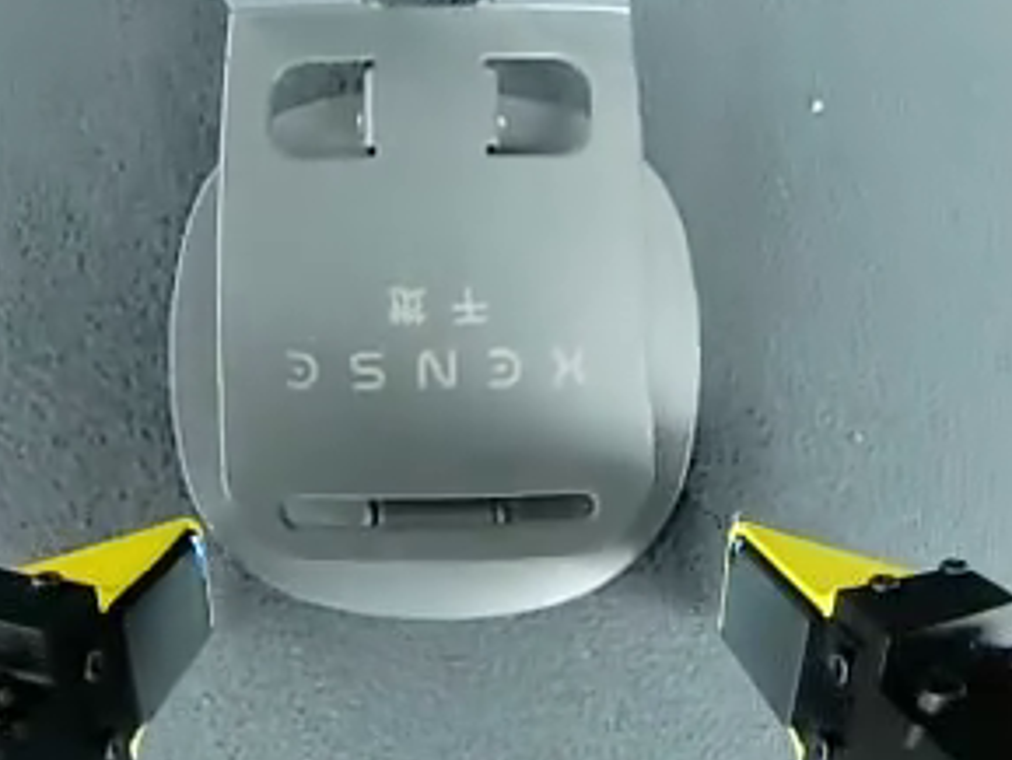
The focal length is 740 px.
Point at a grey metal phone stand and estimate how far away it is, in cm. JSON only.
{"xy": [435, 323], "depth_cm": 9.6}
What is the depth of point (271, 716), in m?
0.106
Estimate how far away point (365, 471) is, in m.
0.094
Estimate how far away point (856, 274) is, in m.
0.116
